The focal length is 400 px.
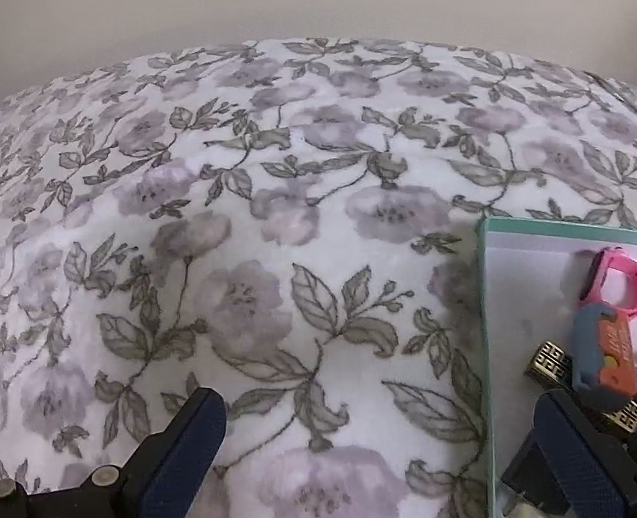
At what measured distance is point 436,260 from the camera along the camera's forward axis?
0.863 feet

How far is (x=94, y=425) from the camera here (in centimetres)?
22.3

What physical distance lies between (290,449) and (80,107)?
0.526 meters

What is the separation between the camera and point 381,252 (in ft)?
0.893

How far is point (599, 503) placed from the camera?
0.059 meters

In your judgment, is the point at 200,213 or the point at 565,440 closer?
the point at 565,440

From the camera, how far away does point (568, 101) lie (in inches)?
14.14

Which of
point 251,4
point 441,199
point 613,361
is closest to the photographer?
point 613,361

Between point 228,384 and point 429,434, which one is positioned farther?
point 228,384

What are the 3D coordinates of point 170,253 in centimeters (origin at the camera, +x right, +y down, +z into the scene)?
(-11.4, -0.5, 29.3)

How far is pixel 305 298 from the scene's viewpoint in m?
0.259

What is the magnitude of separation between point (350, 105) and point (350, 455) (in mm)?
309

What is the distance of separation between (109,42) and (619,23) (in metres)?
0.756

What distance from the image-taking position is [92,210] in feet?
1.060

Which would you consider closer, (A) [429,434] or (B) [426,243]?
(A) [429,434]

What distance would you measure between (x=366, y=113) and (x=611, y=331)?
0.927 feet

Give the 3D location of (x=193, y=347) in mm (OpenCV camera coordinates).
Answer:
(-82, 56, 247)

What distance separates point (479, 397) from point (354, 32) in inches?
17.93

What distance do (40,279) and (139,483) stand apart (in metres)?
0.314

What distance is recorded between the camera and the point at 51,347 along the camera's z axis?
25.9 centimetres

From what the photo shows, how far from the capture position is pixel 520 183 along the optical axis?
0.962ft

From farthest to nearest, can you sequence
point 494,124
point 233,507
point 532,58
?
point 532,58 → point 494,124 → point 233,507

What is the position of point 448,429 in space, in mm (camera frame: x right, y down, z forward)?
(71, 95, 201)
